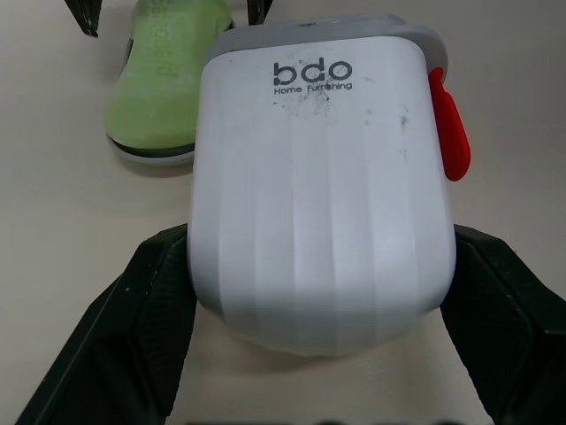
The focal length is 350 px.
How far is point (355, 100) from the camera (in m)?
0.078
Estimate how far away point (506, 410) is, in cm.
6.6
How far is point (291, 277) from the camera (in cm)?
6.8
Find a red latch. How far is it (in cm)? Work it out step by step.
Position in the image: (450, 135)
Edges: (441, 68), (460, 178)
Span in pixels = sqrt((460 - 441)**2 + (178 - 68)**2) = 112 px
Actual span ~ 3.1 cm
Depth = focal length * actual span / span in pixels = 350 * 3.1 / 112 = 9.7 cm
